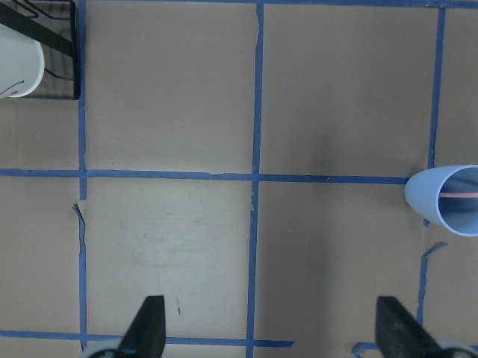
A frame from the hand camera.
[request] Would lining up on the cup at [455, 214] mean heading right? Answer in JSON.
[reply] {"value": true}
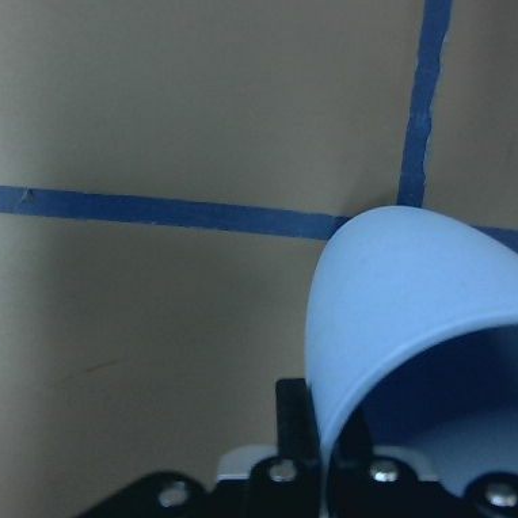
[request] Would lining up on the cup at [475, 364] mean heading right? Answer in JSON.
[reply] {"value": true}
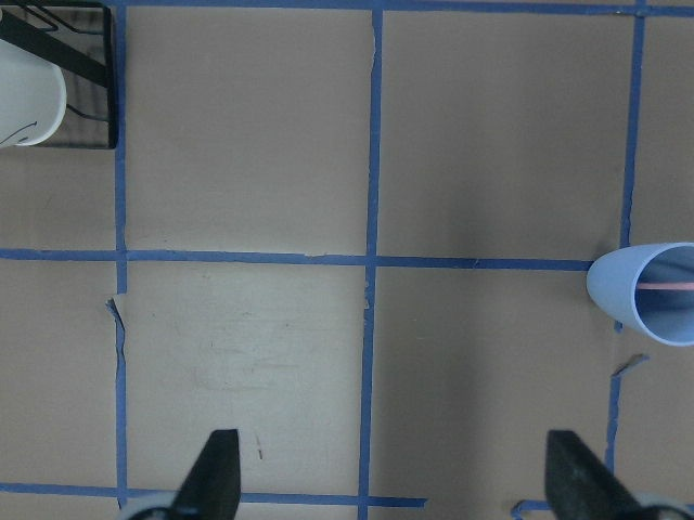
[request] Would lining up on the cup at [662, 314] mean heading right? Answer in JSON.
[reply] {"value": true}
